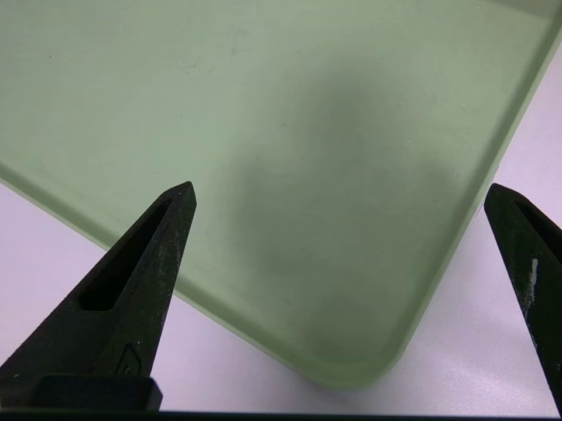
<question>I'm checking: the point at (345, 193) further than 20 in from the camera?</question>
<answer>nope</answer>
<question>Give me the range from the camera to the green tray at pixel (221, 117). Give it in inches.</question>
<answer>9 in</answer>
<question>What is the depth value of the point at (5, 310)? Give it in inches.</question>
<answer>10 in</answer>
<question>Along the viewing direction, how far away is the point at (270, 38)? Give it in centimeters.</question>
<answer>23 cm</answer>
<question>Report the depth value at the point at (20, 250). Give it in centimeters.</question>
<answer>25 cm</answer>
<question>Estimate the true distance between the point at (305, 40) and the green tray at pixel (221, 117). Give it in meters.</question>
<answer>0.07 m</answer>
